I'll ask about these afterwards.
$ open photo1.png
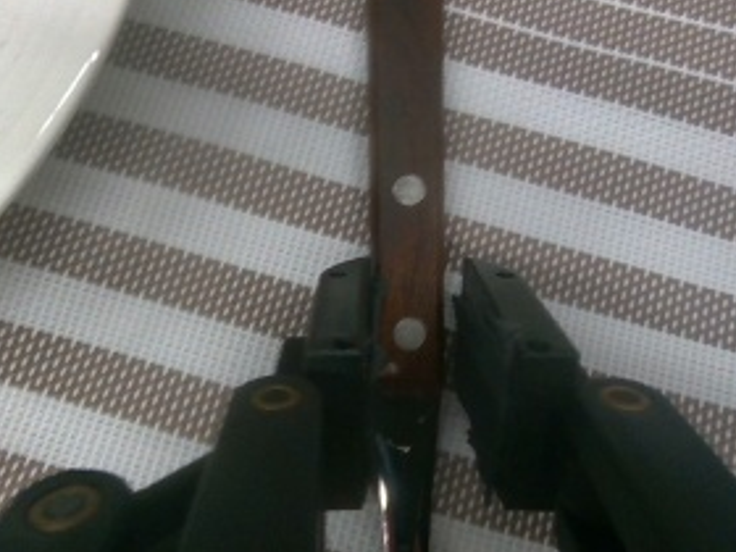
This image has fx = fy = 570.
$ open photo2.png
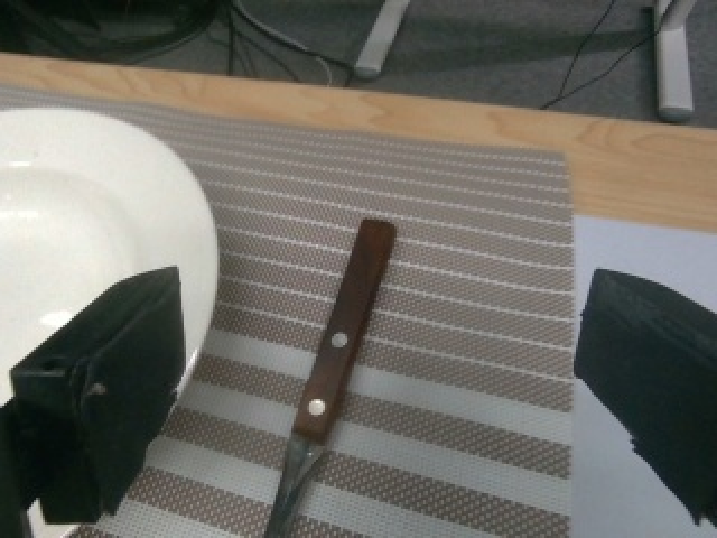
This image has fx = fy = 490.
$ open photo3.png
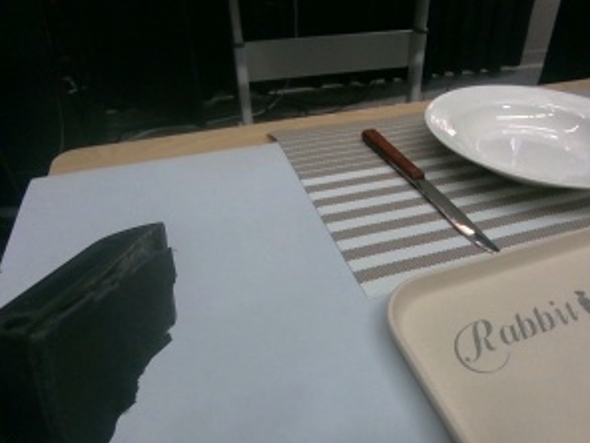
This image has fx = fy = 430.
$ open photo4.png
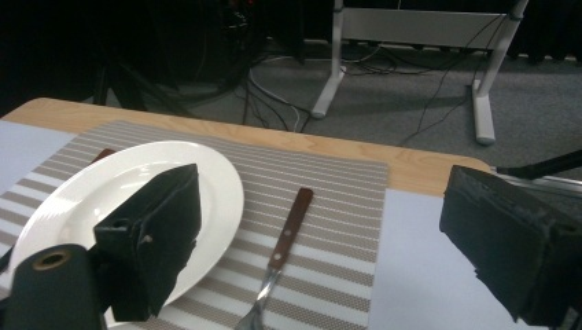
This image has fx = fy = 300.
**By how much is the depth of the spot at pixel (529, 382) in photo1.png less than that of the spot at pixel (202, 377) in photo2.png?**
4.6 inches.

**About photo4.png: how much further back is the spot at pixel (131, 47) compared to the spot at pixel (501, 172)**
11.6 inches.

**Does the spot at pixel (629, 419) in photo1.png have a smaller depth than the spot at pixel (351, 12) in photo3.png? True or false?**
True.

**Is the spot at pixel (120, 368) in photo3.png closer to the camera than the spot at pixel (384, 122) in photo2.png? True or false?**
True.

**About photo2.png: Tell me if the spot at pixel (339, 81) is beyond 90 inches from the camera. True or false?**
False.

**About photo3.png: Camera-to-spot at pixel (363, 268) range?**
11.3 inches.

